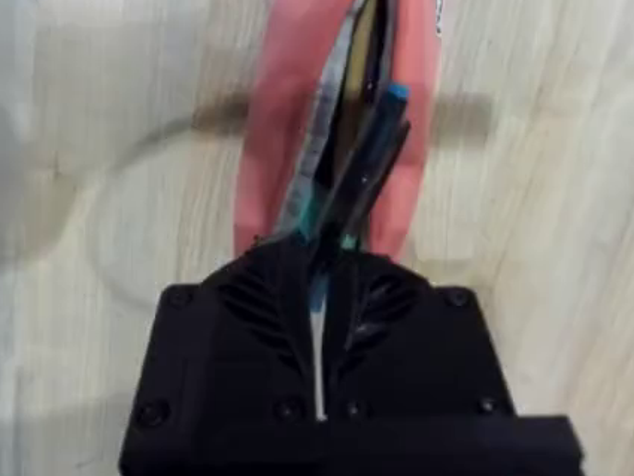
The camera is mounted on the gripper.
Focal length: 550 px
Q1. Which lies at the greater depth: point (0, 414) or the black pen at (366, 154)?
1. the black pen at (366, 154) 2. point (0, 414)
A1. 2

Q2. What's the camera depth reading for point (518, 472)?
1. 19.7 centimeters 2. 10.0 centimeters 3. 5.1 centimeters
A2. 2

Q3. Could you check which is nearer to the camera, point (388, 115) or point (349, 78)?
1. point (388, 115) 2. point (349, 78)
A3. 1

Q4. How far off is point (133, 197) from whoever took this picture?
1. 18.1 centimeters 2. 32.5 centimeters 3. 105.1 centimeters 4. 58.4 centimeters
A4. 2

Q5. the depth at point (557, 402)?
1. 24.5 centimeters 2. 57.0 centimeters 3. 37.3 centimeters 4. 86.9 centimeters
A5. 3

